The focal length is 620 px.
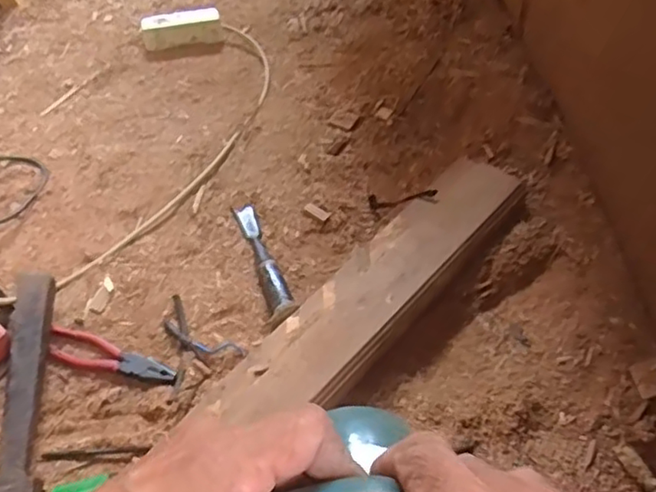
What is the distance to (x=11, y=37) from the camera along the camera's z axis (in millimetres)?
1311

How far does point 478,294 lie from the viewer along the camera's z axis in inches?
33.34

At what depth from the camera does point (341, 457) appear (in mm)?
259

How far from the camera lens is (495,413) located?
74.2cm

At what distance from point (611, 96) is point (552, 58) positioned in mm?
177

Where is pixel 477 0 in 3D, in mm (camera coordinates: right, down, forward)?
(294, -482, 1207)

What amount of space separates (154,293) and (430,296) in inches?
15.29

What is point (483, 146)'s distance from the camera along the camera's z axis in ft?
3.23

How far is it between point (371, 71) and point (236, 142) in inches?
11.83

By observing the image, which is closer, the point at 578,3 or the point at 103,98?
the point at 578,3

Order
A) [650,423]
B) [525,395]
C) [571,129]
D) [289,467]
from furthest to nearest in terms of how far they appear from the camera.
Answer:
[571,129]
[525,395]
[650,423]
[289,467]

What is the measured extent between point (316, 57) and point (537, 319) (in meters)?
0.73

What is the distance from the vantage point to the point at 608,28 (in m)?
0.81

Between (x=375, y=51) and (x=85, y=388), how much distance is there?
831 mm

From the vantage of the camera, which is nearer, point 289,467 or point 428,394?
point 289,467

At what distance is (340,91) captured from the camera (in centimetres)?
114.9

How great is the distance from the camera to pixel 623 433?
68.9 cm

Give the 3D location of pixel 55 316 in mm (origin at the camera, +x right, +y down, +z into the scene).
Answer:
(-382, 98, 864)

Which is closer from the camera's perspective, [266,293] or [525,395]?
[525,395]

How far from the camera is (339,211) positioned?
950 millimetres

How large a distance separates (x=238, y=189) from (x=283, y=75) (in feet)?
1.06

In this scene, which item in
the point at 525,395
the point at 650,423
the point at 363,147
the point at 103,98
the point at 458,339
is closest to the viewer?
the point at 650,423

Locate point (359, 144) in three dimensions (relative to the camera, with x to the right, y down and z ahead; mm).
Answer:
(53, -174, 1056)
